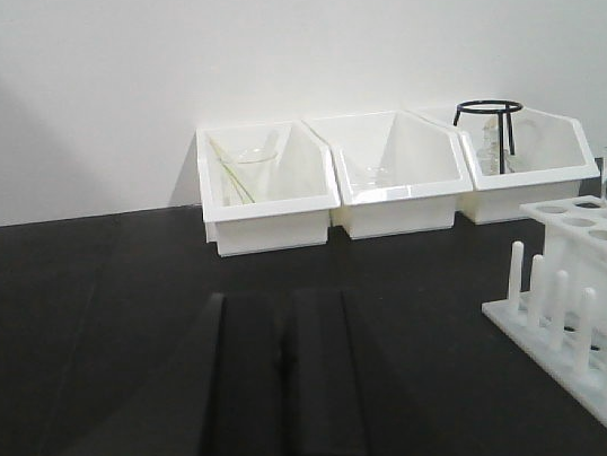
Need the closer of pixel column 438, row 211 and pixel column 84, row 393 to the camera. pixel column 84, row 393
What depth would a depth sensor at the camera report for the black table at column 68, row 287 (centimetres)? roughly 59.9cm
